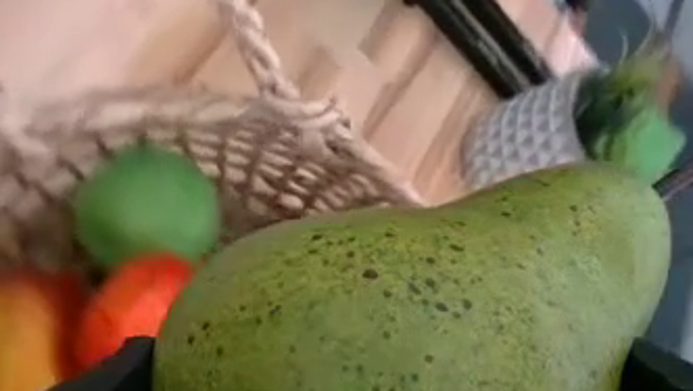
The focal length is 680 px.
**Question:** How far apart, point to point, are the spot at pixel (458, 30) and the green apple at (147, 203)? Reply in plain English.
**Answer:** Around 420 mm.

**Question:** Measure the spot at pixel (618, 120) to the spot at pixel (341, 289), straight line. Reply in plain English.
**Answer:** Straight line: 541 mm.

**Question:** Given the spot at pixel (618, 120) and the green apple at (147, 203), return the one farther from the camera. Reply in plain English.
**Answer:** It's the spot at pixel (618, 120).

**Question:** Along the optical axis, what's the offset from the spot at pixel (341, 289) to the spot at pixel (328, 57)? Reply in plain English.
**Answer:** The spot at pixel (328, 57) is farther by 507 mm.

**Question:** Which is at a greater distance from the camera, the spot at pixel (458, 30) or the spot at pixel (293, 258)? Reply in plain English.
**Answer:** I'd go with the spot at pixel (458, 30).

